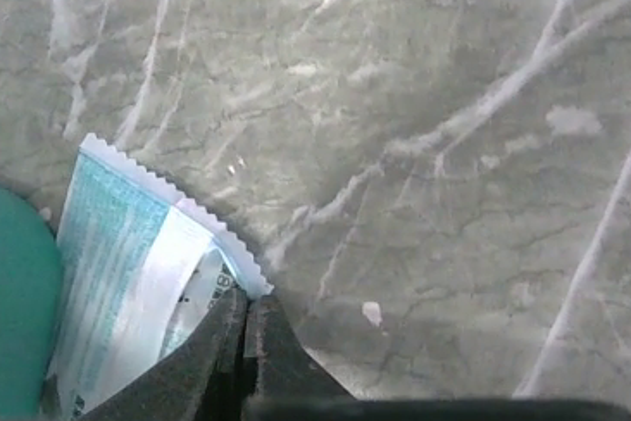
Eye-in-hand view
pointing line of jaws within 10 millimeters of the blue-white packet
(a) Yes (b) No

(b) No

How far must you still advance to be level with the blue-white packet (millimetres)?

10 millimeters

